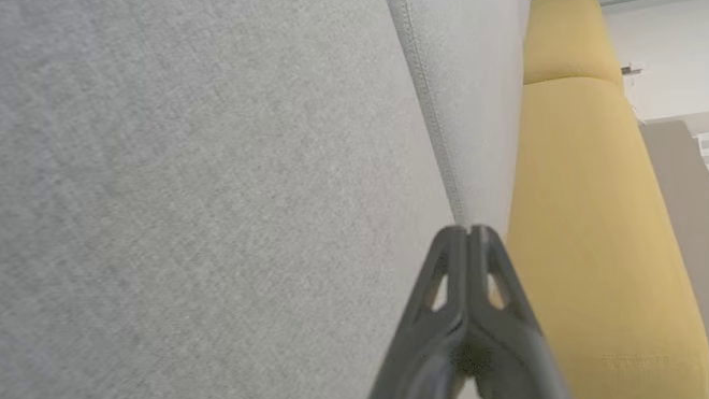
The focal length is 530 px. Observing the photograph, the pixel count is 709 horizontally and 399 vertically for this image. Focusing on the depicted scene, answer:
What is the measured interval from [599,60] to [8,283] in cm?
182.4

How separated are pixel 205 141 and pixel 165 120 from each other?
0.017 m

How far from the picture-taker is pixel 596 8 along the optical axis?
7.328 feet

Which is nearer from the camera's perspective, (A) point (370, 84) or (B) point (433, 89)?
(A) point (370, 84)

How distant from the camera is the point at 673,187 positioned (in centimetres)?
146.2

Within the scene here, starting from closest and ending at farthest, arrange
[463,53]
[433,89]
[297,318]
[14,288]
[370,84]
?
[14,288] < [297,318] < [370,84] < [433,89] < [463,53]

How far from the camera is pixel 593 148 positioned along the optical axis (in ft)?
3.939

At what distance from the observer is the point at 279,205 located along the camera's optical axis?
0.228 meters

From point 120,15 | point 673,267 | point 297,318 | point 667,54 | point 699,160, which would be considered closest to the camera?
point 120,15

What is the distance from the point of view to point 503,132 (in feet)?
3.009

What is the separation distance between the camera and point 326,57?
0.923 ft

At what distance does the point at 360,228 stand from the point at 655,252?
805 mm

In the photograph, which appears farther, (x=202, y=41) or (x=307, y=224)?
(x=307, y=224)

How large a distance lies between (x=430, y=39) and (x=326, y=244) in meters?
0.427

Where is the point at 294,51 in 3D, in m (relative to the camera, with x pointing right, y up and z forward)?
(-0.027, 0.069, 0.254)

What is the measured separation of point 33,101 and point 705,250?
57.20 inches

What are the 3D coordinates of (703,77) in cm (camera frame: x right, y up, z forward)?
(144.8, 51.5, 195.5)

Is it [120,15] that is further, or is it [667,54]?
[667,54]

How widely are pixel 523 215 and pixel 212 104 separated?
95.0 centimetres

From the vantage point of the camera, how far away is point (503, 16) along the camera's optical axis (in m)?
1.077

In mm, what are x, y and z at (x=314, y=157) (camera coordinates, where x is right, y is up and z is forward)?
(-18, 20, 257)

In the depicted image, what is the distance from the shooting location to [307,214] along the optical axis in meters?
0.246

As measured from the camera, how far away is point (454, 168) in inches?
26.69
